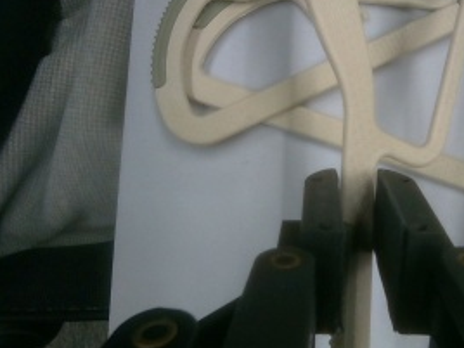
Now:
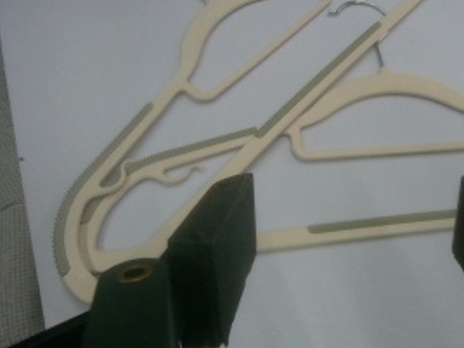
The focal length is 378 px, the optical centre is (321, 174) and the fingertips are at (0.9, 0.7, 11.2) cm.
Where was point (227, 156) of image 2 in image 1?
[407, 16]
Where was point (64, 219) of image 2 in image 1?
[176, 14]
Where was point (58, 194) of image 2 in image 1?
out of view
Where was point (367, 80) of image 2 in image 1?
out of view
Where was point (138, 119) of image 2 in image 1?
out of view
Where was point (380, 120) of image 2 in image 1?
out of view
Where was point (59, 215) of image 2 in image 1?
[171, 6]
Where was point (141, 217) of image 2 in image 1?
[267, 51]
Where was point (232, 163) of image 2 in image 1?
[411, 30]
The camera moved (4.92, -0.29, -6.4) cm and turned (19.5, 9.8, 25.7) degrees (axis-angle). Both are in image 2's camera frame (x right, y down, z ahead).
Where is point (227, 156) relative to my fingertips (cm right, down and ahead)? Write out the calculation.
In image 1: (407, 16)
Lens distortion: small
With the camera's turn undone = (407, 16) rotated by (-19.5, -9.8, -25.7) degrees = (296, 145)
Shift in x = 296 - 227 = 69 px
Pixels from centre = 296 - 321 = -25 px
Depth = (focal length × move right - pixels from centre × move ahead) / shift = (378 × 4.92 - (-25) × (-6.4)) / 69 = (1859.76 - 160) / 69 = 1699.76 / 69 = 24.6 cm
Right of the camera = (x - centre x) × depth / focal length = (227 - 321) × 24.6 / 378 = -6.1 cm
Down from the camera = (y - centre y) × depth / focal length = (156 - 174) × 24.6 / 378 = -1.2 cm
Offset = (right, down, depth) - fingertips = (-6.1, -1.2, 24.6) - (0.9, 0.7, 11.2) = (-7.0, -1.9, 13.4) cm
Between the fingers? no
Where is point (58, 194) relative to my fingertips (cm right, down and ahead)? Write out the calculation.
In image 1: out of view, so can't triangulate
Estimated depth ≈ 22.9 cm
Right of the camera ≈ -16.1 cm
Down from the camera ≈ 1.2 cm
Offset = (right, down, depth) - fingertips = (-16.1, 1.2, 22.9) - (0.9, 0.7, 11.2) = (-17.0, 0.5, 11.7) cm
Between the fingers? no
